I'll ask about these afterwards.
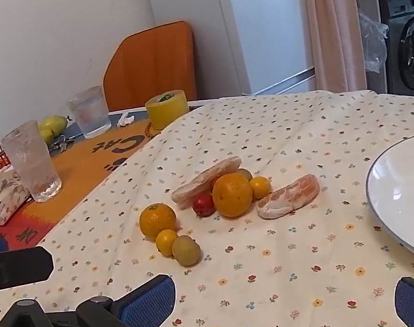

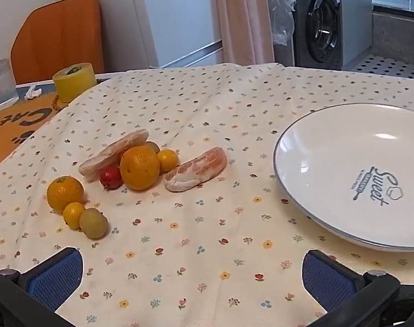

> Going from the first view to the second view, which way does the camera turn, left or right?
right
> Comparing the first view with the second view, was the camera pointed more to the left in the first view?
yes
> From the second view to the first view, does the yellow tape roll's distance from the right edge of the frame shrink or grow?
shrink
